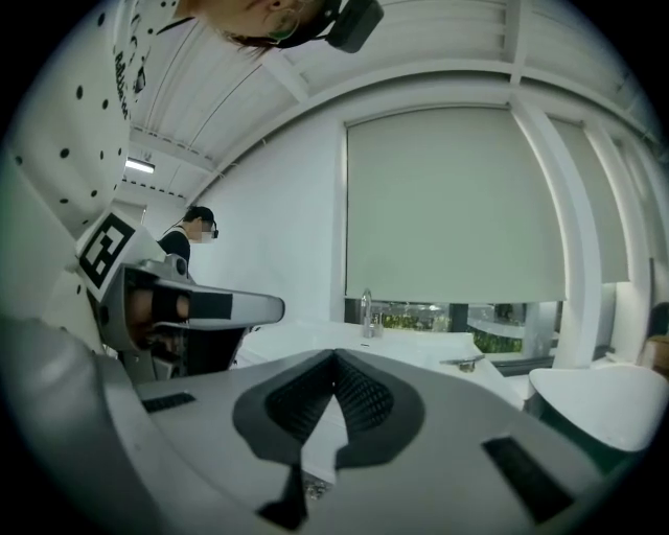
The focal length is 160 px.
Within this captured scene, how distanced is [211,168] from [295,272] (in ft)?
7.092

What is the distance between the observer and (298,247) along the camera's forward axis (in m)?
1.062

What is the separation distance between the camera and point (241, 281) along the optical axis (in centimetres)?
134.8

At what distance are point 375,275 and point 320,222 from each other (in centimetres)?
50.0

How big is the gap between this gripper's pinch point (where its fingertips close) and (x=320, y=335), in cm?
77.0

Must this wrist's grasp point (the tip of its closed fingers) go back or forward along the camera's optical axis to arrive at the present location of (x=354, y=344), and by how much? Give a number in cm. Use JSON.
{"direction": "forward", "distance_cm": 61.0}

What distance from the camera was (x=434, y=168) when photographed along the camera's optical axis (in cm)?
84.6

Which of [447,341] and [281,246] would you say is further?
[281,246]

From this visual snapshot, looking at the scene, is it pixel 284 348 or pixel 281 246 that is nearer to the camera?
pixel 284 348

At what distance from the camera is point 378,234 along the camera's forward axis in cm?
100.6

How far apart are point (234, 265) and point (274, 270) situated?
61.2 cm

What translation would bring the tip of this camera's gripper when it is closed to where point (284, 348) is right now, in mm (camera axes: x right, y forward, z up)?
(-206, 507, -277)

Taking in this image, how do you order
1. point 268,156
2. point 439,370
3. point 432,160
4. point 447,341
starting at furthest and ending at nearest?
point 268,156 → point 432,160 → point 447,341 → point 439,370

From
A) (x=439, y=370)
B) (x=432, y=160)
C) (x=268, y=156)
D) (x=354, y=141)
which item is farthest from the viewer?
(x=268, y=156)

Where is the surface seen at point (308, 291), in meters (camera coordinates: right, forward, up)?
(-0.168, 1.000, -0.131)

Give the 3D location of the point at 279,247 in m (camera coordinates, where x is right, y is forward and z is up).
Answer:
(-0.417, 1.144, 0.178)

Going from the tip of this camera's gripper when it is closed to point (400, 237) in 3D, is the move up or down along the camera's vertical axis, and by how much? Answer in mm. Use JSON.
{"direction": "up", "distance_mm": 261}

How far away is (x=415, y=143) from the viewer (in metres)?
0.901

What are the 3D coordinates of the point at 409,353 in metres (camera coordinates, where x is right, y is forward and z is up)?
(0.314, 0.588, -0.352)

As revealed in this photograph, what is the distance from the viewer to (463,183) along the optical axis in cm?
76.1

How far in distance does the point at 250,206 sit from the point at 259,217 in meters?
0.248

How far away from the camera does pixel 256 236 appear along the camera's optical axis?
1.288 meters

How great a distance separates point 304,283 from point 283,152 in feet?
4.158

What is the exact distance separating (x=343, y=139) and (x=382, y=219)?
2.765 ft

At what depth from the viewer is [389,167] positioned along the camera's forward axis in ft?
3.242

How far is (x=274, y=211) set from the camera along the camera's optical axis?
1.209 metres

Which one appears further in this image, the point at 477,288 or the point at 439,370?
the point at 477,288
